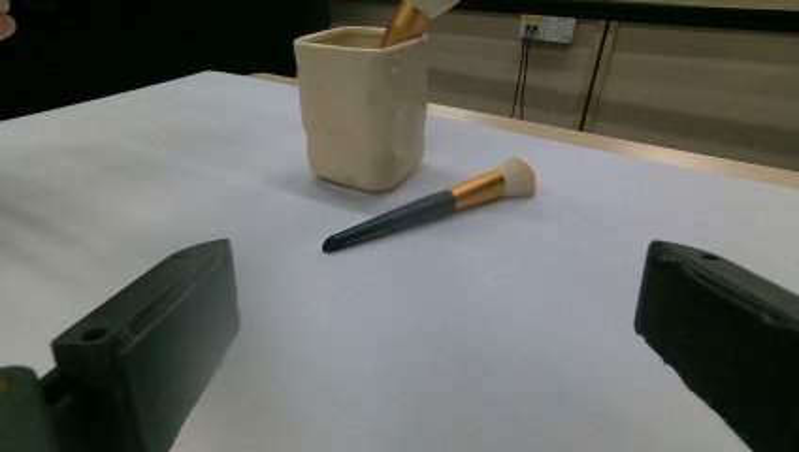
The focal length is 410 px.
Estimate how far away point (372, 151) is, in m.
0.299
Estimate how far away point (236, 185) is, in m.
0.340
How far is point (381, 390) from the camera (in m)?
0.183
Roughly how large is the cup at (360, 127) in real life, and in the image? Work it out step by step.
True size: about 13.6 cm
Edges: (360, 27), (360, 189)
Size in the image = 189 - 27 = 162 px
